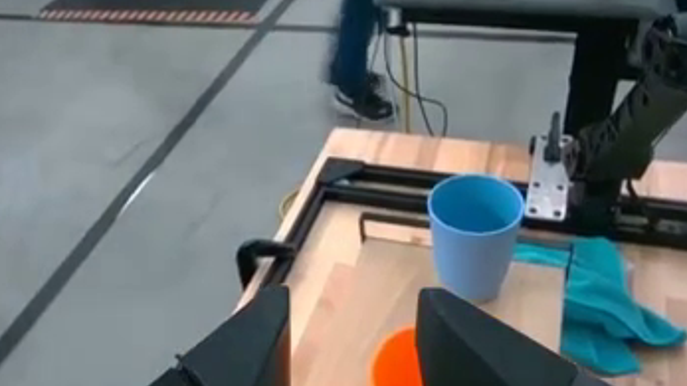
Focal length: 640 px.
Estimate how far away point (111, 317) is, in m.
1.981
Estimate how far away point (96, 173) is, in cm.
260.2
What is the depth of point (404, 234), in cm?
87.4
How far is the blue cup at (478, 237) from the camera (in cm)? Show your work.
Actual span: about 7.0 cm
Endpoints: (432, 228), (516, 245)
Span in the image = sqrt((516 - 432)^2 + (245 - 228)^2) = 86 px
Distance = focal length * actual span / span in the image = 640 * 7.0 / 86 = 52.1 cm
